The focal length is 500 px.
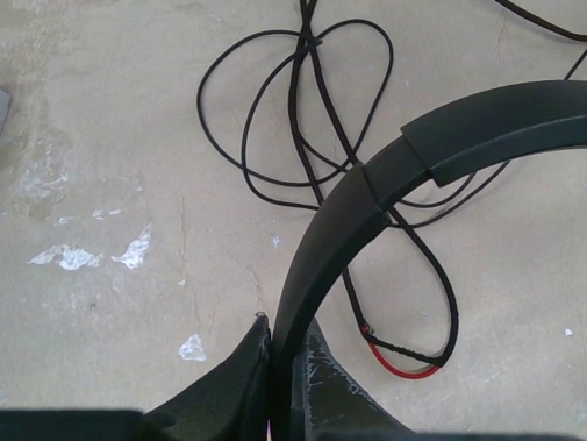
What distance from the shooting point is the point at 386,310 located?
32.4 cm

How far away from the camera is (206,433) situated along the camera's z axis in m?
0.07

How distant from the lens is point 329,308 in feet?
1.05

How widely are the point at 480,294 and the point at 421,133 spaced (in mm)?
264

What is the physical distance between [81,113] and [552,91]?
29.4 cm

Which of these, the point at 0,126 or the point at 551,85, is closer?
the point at 551,85

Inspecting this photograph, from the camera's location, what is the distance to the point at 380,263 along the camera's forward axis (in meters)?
0.33

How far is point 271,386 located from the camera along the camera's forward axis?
4.06 inches

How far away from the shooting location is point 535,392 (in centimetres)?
32.6

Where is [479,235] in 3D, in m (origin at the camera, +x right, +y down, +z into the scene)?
(0.127, 0.010, 0.335)

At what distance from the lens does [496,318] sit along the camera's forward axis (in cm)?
33.0

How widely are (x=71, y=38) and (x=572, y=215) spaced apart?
0.35 metres

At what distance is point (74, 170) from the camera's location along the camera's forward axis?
31.7 cm

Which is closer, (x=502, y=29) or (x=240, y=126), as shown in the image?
(x=240, y=126)

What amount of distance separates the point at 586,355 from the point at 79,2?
1.349 ft

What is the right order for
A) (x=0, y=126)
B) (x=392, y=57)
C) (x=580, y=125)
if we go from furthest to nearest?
(x=392, y=57)
(x=0, y=126)
(x=580, y=125)

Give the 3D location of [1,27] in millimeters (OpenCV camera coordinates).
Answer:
(-181, -120, 323)

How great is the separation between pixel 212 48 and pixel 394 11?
0.419ft

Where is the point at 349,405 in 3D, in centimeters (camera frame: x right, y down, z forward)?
(1.0, 3.2, 8.4)

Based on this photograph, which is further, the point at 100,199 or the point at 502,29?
the point at 502,29

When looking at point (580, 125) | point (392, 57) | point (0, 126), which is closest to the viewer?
point (580, 125)

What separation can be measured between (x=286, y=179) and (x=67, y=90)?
147 millimetres

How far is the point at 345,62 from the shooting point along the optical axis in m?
0.34
